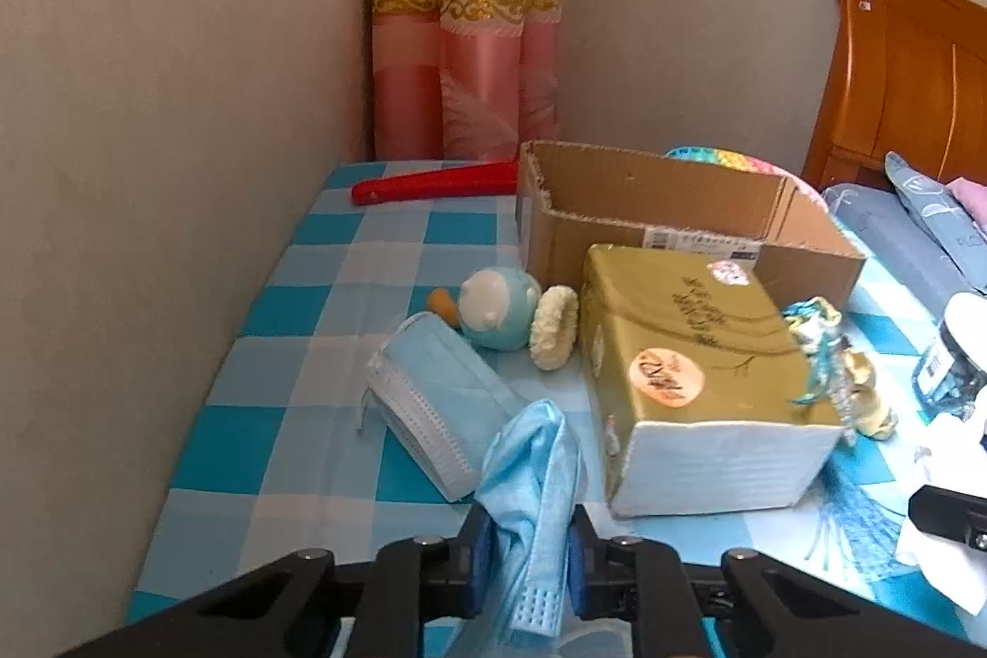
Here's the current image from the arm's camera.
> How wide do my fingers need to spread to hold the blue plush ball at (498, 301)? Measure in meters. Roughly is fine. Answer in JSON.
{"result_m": 0.04}
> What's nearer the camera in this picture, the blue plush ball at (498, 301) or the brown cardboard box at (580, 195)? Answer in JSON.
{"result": "blue plush ball"}
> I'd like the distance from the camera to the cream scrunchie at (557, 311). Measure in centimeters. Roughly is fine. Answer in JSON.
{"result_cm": 27}
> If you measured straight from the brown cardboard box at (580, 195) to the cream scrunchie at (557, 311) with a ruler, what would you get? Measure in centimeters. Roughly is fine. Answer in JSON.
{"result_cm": 17}
